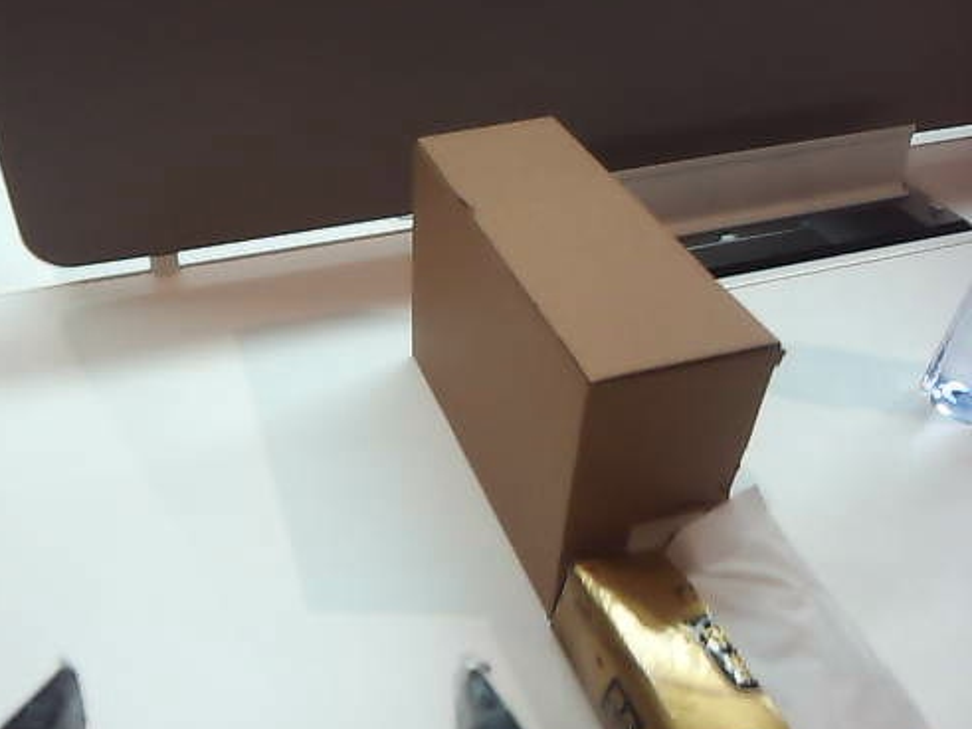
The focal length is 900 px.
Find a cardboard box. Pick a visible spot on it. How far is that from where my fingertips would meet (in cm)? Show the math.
Where the fingertips would meet: pixel (267, 703), depth ≈ 9.5 cm
Cardboard box: pixel (596, 371), depth ≈ 37.6 cm
Forward = object depth - fingertip depth = 37.6 - 9.5 = 28.1 cm
Right of the fingertips ≈ 11.0 cm
Down from the fingertips ≈ -2.6 cm
Total distance = sqrt(forward^2 + right^2 + down^2) = sqrt(28.1^2 + 11.0^2 + (-2.6)^2) = 30.3 cm
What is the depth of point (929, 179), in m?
0.858
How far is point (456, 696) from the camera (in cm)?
44.8
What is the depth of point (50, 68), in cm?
59.7
